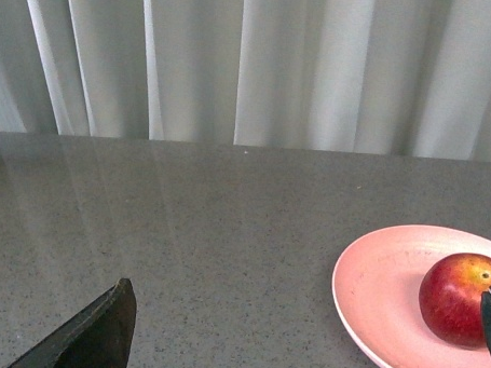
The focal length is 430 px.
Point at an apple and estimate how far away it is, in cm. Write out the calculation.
Pixel: (453, 284)
Endpoints: (437, 336), (489, 258)
Apparent size = √((489 − 437)² + (336 − 258)²) = 94 px
Real size ≈ 8.1 cm
Depth = focal length × real size / apparent size = 430 × 8.1 / 94 = 37.1 cm
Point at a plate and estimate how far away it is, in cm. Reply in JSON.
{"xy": [379, 271], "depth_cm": 46.6}
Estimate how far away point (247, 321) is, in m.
0.411
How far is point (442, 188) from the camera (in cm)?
63.6
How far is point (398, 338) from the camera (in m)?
0.390
